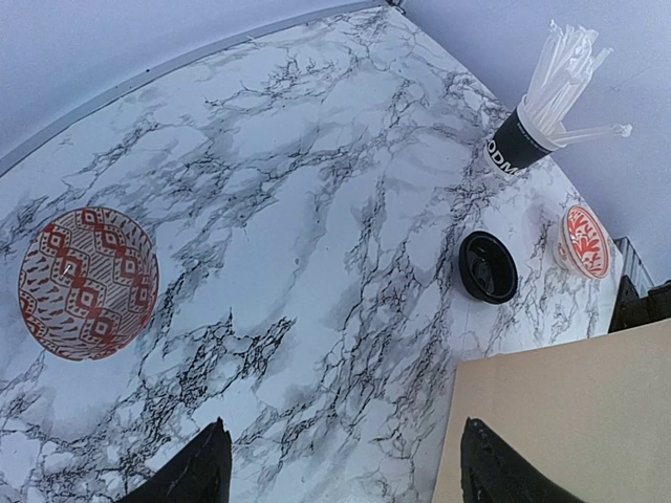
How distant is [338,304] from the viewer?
0.33m

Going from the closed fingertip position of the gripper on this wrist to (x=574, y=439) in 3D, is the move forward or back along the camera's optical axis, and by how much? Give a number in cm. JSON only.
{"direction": "forward", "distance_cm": 9.4}

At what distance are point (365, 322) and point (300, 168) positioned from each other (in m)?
0.17

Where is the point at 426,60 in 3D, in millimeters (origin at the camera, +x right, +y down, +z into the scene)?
(145, -343, 535)

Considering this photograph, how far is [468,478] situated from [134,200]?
0.34 meters

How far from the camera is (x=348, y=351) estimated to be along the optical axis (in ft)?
1.04

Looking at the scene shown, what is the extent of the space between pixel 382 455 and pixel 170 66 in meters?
0.49

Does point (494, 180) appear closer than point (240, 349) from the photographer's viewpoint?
No

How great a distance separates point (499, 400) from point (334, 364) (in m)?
0.15

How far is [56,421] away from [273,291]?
0.761ft

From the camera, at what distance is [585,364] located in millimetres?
209

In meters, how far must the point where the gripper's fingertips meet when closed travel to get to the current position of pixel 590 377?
0.21

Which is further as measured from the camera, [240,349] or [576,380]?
[240,349]

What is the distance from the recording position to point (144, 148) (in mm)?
315

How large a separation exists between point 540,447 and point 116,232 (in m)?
0.36

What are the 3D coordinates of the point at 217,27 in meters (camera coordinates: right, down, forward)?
(-0.167, -0.310, 0.386)

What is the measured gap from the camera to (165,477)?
0.204ft

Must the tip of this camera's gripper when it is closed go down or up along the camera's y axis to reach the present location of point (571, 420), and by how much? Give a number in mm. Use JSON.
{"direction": "down", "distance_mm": 62}

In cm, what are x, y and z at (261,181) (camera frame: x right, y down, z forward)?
(-8.2, -7.8, 34.7)

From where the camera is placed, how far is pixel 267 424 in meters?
0.27

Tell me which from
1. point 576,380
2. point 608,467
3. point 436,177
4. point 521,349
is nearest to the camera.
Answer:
point 608,467

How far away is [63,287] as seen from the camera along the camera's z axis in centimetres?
23.2

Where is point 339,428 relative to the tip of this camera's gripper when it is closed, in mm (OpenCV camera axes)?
(-4, 97, 197)

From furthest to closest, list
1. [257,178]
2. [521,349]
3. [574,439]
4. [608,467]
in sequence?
[521,349]
[257,178]
[574,439]
[608,467]

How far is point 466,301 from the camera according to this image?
383 millimetres

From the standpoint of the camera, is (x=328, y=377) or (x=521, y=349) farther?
(x=521, y=349)

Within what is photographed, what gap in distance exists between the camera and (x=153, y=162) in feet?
1.03
